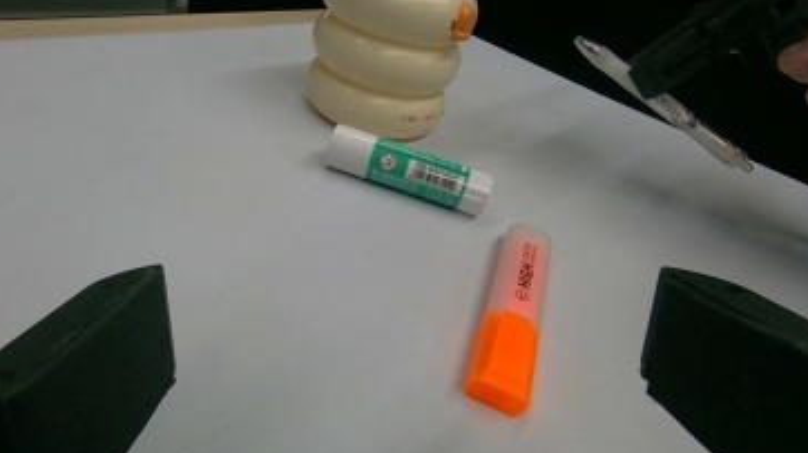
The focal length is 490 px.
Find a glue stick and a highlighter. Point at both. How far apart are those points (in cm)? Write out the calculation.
Glue stick: pixel (362, 155), depth ≈ 28.2 cm
Highlighter: pixel (501, 380), depth ≈ 18.5 cm
Gap in the image plane ≈ 11.8 cm
Depth gap = 28.2 - 18.5 = 9.7 cm
Distance = √(gap in the image plane² + depth gap²) = √(11.8² + 9.7²) = 15.3 cm
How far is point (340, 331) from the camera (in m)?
0.203
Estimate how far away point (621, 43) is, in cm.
59.5
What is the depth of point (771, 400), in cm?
6.8
